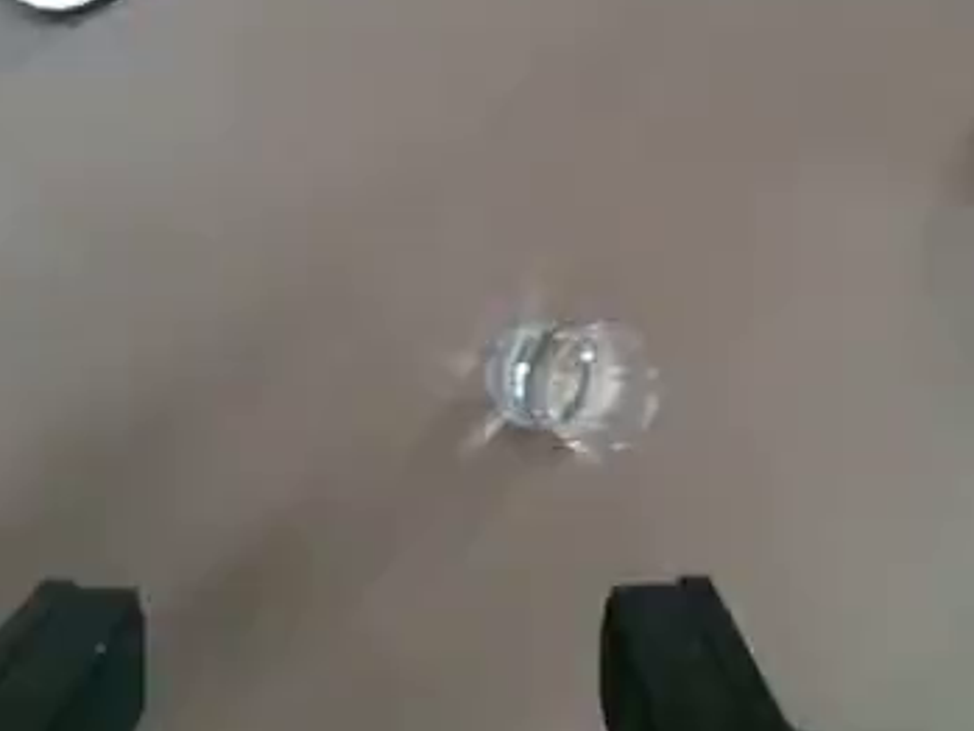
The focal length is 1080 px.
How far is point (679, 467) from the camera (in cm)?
50.8
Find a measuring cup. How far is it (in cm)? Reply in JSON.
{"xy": [573, 386], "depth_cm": 45.2}
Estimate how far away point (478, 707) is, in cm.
46.2
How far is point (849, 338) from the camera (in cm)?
55.7
